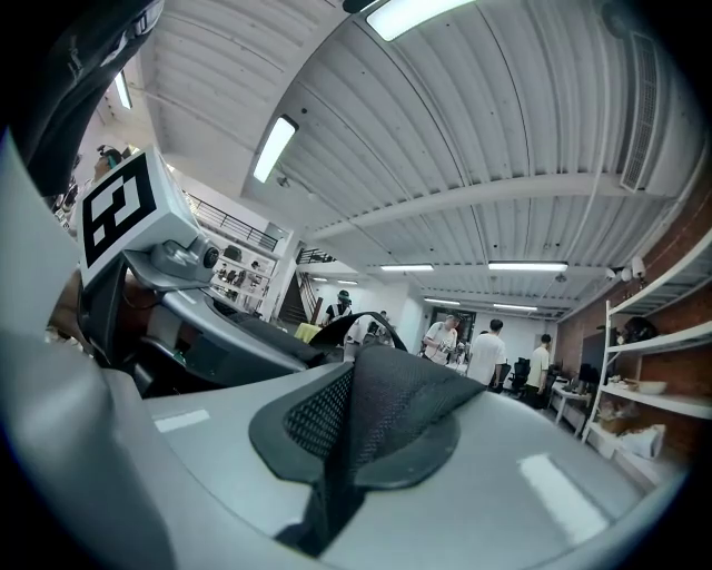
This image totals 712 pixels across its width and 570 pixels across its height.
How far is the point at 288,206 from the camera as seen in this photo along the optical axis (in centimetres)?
326.1

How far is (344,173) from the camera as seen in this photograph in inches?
81.16

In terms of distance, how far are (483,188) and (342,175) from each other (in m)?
1.789

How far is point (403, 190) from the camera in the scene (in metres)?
2.063

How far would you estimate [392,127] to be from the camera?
50.06 inches

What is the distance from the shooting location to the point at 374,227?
3.184 metres

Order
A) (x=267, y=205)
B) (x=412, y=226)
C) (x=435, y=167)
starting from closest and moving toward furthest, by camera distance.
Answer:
1. (x=435, y=167)
2. (x=412, y=226)
3. (x=267, y=205)

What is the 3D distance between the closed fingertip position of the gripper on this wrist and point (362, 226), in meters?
3.047

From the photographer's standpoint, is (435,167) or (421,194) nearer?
(435,167)

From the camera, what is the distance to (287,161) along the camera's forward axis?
203.1cm

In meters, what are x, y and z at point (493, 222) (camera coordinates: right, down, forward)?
(1.930, -0.852, 1.938)

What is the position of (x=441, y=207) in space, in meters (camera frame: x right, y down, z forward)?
(1.036, -0.925, 1.870)

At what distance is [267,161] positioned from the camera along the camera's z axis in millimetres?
1598

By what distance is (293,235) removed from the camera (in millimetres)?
3789

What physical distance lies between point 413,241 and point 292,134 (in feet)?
8.946

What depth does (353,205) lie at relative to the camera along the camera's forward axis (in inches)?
107.56

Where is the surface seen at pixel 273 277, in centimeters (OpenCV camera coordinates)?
(-183.7, -8.8, 340.7)

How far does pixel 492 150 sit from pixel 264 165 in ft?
8.196

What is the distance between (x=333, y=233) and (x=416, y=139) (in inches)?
98.51

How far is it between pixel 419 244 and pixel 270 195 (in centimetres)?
318.6

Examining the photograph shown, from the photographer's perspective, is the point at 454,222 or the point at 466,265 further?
the point at 466,265

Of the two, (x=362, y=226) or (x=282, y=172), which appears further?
(x=362, y=226)

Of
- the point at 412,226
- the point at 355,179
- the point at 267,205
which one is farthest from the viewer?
the point at 267,205

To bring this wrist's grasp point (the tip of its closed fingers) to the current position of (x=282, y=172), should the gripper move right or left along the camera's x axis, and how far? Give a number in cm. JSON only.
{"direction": "left", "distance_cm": 118.2}

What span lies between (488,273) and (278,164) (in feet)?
14.786

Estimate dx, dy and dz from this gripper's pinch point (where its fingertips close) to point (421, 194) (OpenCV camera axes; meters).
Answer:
(0.848, -1.222, 1.910)
